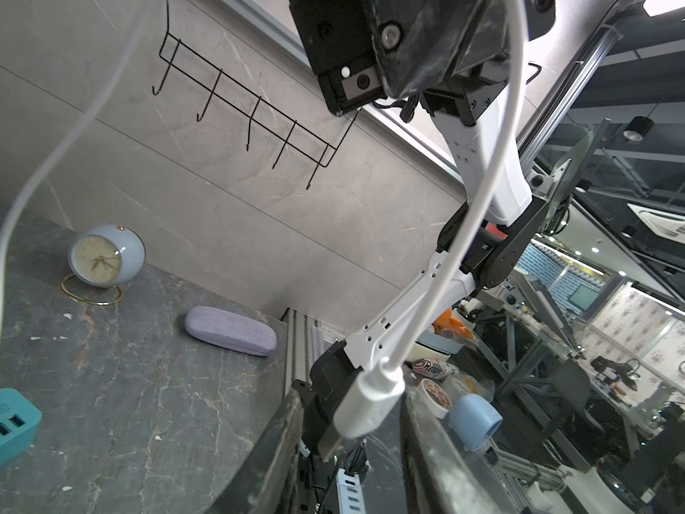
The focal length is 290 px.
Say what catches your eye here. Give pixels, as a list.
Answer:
- thin white cable [492,170]

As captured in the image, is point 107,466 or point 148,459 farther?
point 148,459

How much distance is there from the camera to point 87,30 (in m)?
0.50

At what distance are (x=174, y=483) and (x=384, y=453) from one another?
0.33m

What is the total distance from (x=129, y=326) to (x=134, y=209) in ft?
0.92

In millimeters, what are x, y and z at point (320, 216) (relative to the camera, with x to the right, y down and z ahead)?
(-50, -91, 665)

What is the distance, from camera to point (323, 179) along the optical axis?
25.04 inches

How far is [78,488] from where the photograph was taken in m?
0.28

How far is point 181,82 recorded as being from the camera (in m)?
0.54

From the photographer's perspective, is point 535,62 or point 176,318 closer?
point 176,318

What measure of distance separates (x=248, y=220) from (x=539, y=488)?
0.87m

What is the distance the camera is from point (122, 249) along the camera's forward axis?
0.44 meters

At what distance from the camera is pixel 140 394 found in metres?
0.37

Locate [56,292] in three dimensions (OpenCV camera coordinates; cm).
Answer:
(-40.5, 4.6, 42.3)

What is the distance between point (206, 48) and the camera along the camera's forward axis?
0.53 meters

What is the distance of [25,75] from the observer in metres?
0.51

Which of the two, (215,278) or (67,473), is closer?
(67,473)

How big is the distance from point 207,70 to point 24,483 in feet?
1.91
